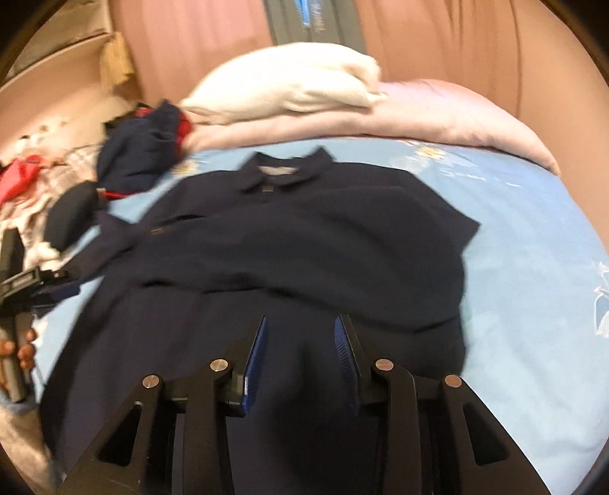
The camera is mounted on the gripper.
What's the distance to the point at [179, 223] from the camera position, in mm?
292 millimetres
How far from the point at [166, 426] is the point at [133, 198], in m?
0.617 metres
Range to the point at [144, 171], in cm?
44.2 centimetres
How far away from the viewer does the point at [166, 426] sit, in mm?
54 millimetres
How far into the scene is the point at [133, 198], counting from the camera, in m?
0.475 metres
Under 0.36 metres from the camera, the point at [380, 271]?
Yes
